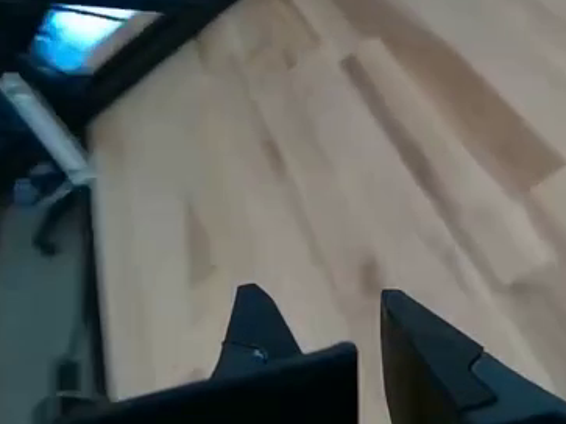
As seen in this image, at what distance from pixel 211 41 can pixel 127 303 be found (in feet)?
1.091

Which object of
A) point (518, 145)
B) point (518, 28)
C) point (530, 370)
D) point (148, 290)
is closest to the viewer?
point (530, 370)

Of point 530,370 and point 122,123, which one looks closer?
point 530,370

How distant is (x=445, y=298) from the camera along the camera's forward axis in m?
0.318

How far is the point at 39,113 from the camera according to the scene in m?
0.640

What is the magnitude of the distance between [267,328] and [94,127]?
2.222ft

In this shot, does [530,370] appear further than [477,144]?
No

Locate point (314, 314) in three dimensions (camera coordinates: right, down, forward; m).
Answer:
(0.024, 0.075, 0.370)

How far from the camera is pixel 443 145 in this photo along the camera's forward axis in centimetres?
37.4

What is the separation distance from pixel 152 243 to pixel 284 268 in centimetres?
16.9

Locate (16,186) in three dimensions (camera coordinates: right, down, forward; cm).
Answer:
(-37.3, -3.6, 76.0)

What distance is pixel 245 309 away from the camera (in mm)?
92

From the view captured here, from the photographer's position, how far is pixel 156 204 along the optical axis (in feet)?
1.776

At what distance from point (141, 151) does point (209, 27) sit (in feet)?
0.607

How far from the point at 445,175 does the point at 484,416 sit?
0.323 metres

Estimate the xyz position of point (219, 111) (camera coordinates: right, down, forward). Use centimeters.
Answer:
(-6.7, -10.8, 55.8)

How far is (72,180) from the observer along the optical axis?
0.657 metres

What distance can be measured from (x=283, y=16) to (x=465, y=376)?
0.566 metres

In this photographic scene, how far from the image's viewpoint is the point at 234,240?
17.78 inches

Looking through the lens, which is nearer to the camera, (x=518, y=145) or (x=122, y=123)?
(x=518, y=145)

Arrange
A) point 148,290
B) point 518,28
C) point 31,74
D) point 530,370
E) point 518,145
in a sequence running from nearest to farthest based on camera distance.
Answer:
point 530,370 → point 518,145 → point 518,28 → point 148,290 → point 31,74

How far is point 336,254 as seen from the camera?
0.384 m

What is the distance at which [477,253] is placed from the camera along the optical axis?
1.048ft
